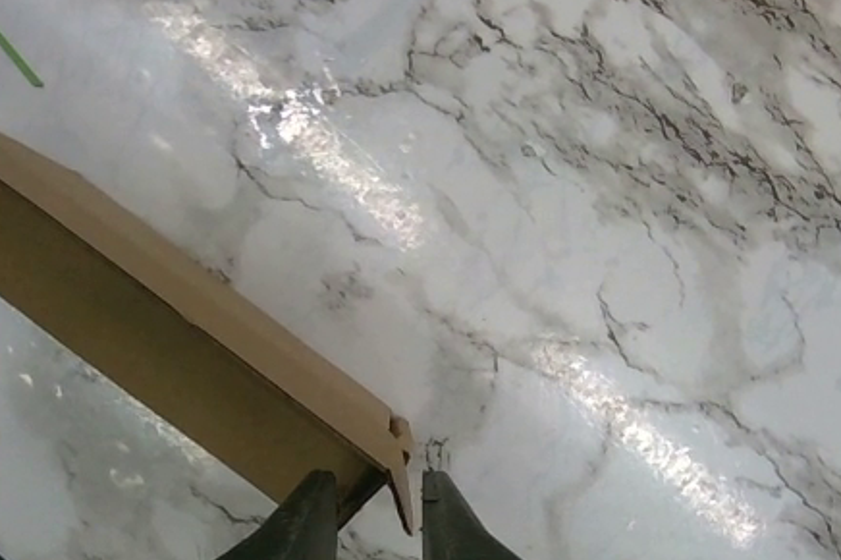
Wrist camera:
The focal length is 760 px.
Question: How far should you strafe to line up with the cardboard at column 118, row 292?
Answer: 53 mm to the left.

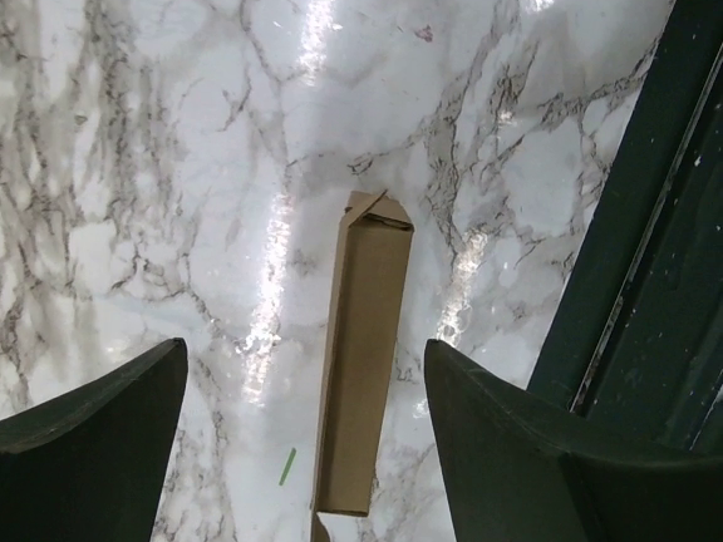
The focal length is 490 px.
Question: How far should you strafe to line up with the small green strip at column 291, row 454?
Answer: 14 mm to the left.

